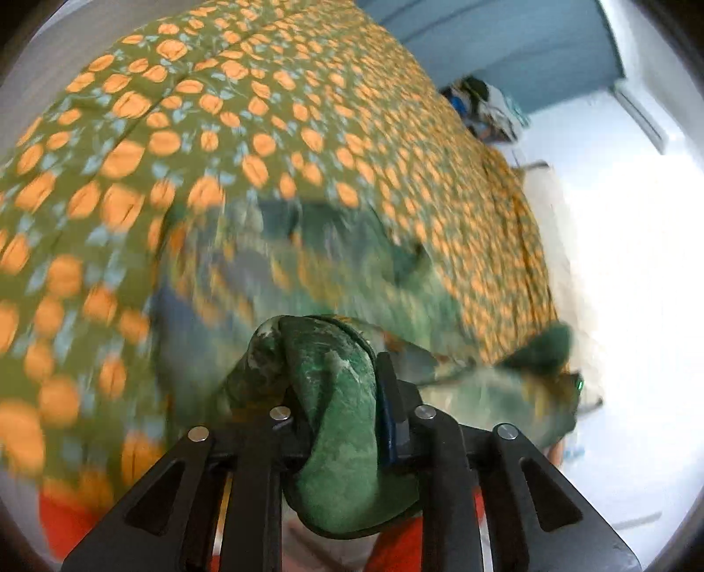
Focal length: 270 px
Input: Find the real distance, not the image one, between the spot at (x=531, y=197) and the spot at (x=317, y=420). Round it.
Output: Straight line: 199 cm.
Input: The spot at (x=555, y=166) is how far from the camera? Round it.
Output: About 155 cm.
Input: nearer the camera? the spot at (x=401, y=196) or the spot at (x=531, y=197)
Output: Pretty sure it's the spot at (x=401, y=196).
Input: Which of the spot at (x=317, y=420) or the spot at (x=379, y=144) is the shorter distance from the camera?
Output: The spot at (x=317, y=420) is closer to the camera.
Input: Guess how far the spot at (x=322, y=164) is from the lens. Round it.
Output: Its depth is about 38 cm.
